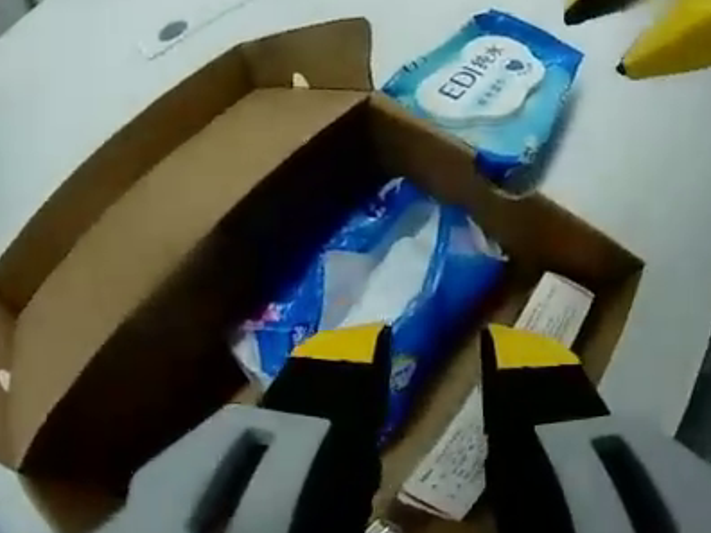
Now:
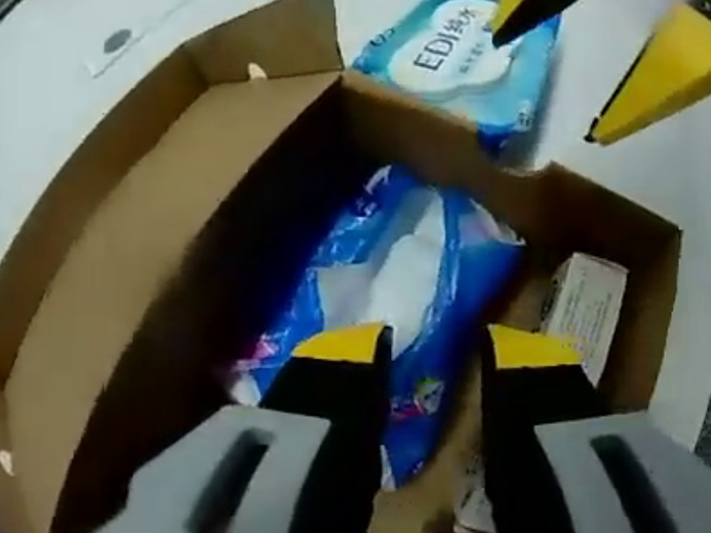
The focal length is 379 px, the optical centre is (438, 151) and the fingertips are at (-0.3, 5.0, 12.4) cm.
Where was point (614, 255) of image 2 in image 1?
[583, 280]
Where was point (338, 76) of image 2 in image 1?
[367, 96]
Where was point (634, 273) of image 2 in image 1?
[598, 298]
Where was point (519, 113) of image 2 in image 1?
[526, 147]
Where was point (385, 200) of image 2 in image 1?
[394, 206]
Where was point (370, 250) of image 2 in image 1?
[373, 245]
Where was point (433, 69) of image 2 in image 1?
[455, 98]
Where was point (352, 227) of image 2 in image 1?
[363, 225]
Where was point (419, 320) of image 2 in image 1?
[403, 307]
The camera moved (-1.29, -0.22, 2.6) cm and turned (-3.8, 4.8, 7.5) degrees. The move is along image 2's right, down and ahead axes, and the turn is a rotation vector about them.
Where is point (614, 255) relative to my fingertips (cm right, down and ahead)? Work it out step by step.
In image 1: (583, 280)
Lens distortion: noticeable, but triangulation still works here
With the camera's turn undone = (583, 280) rotated by (3.8, -4.8, -7.5) degrees = (559, 232)
Disparity in x = 559 − 614 = -55 px
Pixels from centre = 559 − 438 = 121 px
Depth = (focal length × move right − pixels from centre × move ahead) / disparity = (379 × (-1.29) − 121 × 2.6) / (-55) = (-488.91 − 314.6) / (-55) = -803.51 / (-55) = 14.6 cm
Right of the camera ≈ 7.6 cm
Down from the camera ≈ 4.5 cm
Offset = (right, down, depth) − fingertips = (7.6, 4.5, 14.6) − (-0.3, 5.0, 12.4) = (7.9, -0.5, 2.2) cm
Between the fingers? no
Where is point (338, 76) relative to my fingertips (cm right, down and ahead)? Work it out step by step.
In image 1: (367, 96)
Lens distortion: too large to triangulate
Depth by eye ≈ 14.8 cm
Right of the camera ≈ -4.1 cm
Down from the camera ≈ -3.1 cm
Offset = (right, down, depth) − fingertips = (-4.1, -3.1, 14.8) − (-0.3, 5.0, 12.4) = (-3.8, -8.1, 2.4) cm
Between the fingers? no
